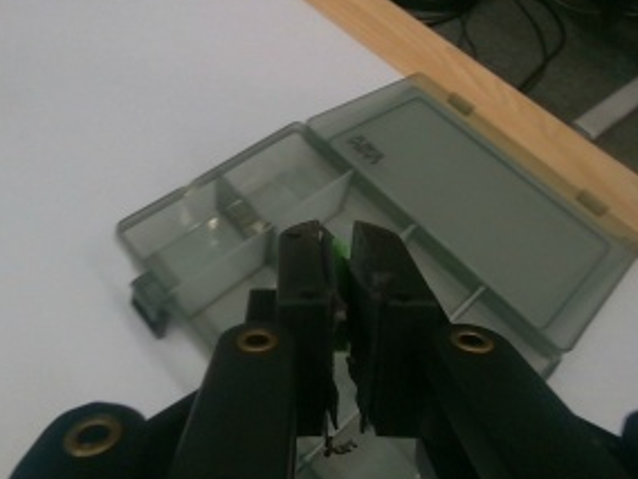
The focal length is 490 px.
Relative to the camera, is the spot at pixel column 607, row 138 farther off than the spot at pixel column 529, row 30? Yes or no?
No.

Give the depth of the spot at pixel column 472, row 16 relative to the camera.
5 ft.

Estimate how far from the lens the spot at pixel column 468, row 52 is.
5 ft.

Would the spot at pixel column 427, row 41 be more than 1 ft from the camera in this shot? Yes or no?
Yes.

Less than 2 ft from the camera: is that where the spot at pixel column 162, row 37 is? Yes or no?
Yes.

